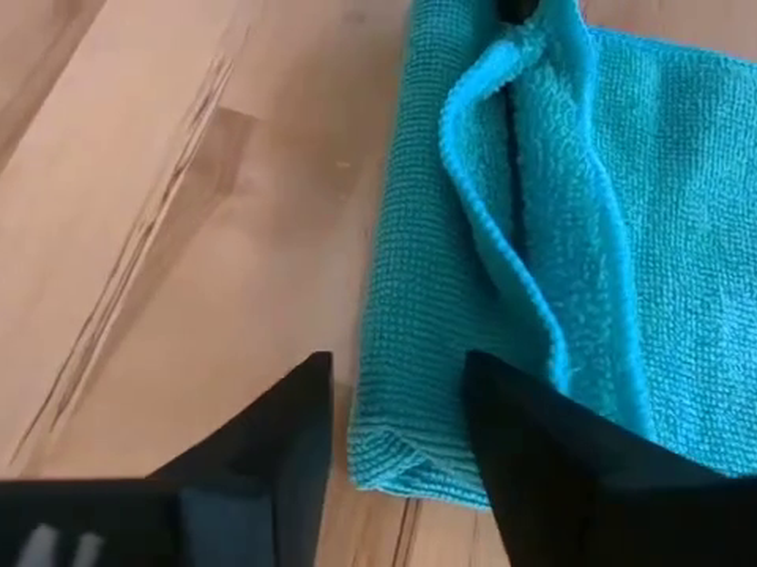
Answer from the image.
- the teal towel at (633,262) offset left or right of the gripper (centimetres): right: 6.2
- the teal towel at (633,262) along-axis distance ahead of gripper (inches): 1.1
